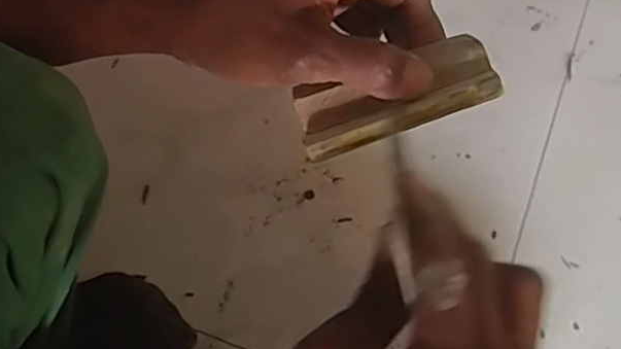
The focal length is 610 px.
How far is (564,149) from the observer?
2.170 ft

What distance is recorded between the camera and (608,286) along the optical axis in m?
0.644

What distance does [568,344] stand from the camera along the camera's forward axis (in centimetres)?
63.0

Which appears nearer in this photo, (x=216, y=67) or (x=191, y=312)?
(x=216, y=67)

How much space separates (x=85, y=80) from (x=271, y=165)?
21.6 cm

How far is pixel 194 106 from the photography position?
0.639m

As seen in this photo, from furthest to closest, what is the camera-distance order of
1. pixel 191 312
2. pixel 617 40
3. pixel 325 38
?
pixel 617 40, pixel 191 312, pixel 325 38

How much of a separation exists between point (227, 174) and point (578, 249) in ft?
1.217

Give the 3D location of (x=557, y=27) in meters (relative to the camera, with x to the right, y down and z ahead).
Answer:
(0.274, -0.164, 0.680)

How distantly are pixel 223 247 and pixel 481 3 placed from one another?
390 mm

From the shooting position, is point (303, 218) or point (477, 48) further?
point (303, 218)

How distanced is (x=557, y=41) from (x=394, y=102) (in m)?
0.444

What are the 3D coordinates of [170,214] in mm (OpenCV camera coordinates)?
(-144, 41, 630)

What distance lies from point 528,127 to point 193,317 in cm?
40.2

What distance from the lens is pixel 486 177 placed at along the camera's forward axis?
0.655m

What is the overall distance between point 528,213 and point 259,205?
0.918 ft

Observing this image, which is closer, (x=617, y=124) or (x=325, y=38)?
(x=325, y=38)

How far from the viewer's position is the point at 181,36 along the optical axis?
29.4cm

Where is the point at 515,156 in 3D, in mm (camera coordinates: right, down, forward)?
(217, -20, 660)

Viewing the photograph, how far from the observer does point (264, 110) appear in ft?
2.119

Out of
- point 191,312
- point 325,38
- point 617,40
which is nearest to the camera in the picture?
point 325,38

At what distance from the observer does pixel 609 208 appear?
65.9 cm

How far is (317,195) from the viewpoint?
25.14 inches
